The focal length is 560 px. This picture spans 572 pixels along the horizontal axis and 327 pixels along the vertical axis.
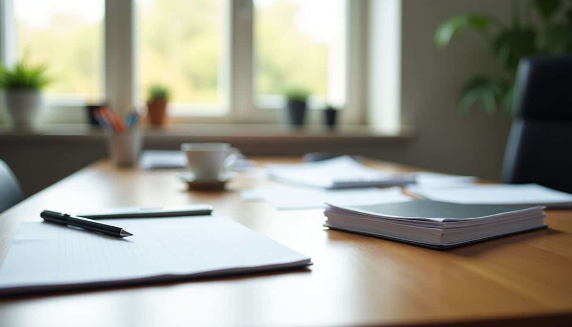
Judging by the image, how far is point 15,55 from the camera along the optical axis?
8.12ft

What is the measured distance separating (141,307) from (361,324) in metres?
0.15

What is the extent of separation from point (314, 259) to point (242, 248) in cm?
7

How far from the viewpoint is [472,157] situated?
2.58m

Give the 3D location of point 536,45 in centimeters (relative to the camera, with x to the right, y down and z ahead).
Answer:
(103, -48, 228)

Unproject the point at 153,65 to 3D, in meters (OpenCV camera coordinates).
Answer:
(-0.61, -0.45, 2.55)

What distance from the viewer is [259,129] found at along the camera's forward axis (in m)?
2.51

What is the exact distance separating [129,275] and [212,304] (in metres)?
0.09

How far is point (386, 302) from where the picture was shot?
1.33 feet

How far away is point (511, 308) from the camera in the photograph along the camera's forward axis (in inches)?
15.3

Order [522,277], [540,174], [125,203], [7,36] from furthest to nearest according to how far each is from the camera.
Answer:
[7,36]
[540,174]
[125,203]
[522,277]

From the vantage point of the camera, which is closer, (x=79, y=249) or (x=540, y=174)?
(x=79, y=249)

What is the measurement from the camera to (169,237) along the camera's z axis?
612 mm

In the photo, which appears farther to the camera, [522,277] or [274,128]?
[274,128]

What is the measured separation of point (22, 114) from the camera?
7.44 feet

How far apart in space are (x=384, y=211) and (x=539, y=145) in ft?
3.19

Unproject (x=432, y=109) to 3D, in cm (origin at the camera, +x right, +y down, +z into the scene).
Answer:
(66, -24, 250)

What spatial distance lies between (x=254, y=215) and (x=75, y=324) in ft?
1.53

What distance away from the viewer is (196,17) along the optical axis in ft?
8.39

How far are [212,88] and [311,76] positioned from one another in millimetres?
484

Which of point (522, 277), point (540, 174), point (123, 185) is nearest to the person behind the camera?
point (522, 277)

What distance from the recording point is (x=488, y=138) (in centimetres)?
258

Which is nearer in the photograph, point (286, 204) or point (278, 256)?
point (278, 256)
